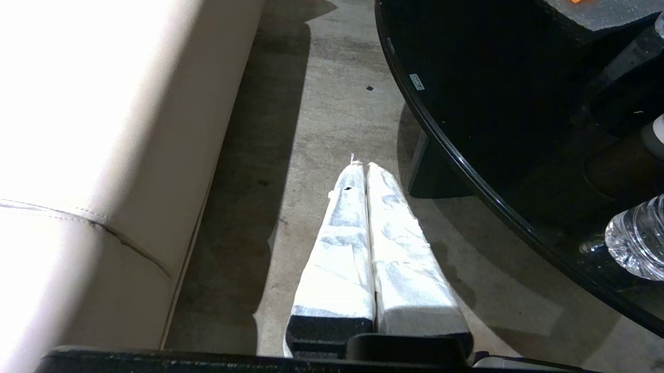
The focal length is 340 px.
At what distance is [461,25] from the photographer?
1.484ft

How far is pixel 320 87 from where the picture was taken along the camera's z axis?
950 mm

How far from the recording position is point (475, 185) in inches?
13.27

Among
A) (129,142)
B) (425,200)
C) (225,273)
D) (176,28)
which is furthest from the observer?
(425,200)

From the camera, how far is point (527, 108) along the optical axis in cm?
39.2

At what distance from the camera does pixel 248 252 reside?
0.713 meters

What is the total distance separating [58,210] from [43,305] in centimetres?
8.1

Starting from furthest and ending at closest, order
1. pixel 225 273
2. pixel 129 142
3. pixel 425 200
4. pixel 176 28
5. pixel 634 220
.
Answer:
pixel 425 200, pixel 225 273, pixel 176 28, pixel 129 142, pixel 634 220

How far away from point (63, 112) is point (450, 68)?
423 mm

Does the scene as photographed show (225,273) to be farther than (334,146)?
No

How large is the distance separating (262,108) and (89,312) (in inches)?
27.20

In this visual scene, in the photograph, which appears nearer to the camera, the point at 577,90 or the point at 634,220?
the point at 634,220

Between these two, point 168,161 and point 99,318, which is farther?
point 168,161

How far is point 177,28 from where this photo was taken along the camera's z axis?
0.402 m

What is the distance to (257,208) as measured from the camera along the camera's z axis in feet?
2.495

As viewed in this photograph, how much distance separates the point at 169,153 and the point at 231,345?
401 mm

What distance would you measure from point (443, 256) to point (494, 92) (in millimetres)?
441

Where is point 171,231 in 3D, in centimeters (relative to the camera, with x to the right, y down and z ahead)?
(-21.3, 5.2, 44.5)

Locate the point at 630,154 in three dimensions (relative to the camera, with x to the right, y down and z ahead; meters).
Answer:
(0.337, -0.044, 0.375)

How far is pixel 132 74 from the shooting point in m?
0.356

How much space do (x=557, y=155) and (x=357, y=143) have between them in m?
0.547

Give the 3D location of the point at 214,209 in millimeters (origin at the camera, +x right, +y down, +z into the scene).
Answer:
(-262, 37, 749)

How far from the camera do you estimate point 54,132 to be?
31.6cm
